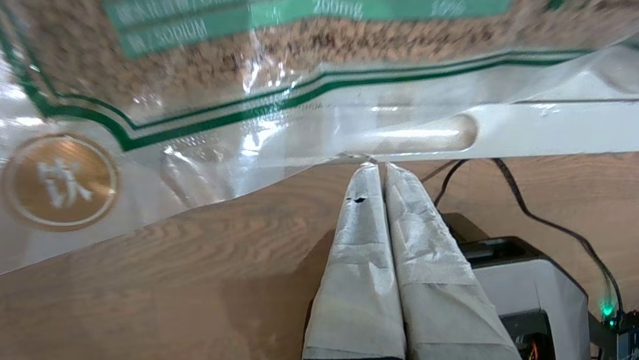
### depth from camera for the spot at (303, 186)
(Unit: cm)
80.3 cm.

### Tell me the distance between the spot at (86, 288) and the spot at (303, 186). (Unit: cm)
46.6 cm.

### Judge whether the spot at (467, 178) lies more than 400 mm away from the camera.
Yes.

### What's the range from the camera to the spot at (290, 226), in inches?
32.5 in.

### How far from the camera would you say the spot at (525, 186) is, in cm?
85.3 cm.

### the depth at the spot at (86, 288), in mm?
830 mm.

